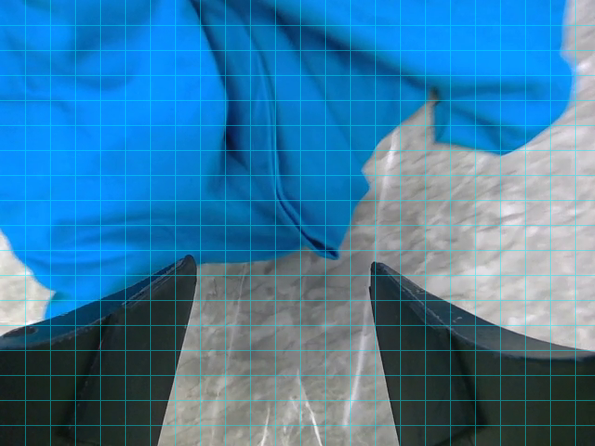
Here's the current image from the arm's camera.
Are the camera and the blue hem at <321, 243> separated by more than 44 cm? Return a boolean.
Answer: False
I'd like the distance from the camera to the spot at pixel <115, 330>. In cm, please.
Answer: 8.6 cm.
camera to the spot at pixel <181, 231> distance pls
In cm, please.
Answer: 17.5 cm.
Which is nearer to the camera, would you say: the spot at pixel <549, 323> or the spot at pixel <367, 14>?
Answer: The spot at pixel <367, 14>.
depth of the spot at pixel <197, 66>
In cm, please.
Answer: 15.3 cm.
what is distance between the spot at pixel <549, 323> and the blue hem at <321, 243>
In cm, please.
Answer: 19.1 cm.
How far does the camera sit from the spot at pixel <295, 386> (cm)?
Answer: 21.1 cm.
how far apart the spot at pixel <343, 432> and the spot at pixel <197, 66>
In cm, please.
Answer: 21.6 cm.
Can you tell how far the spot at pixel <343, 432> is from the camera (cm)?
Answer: 21.9 cm.
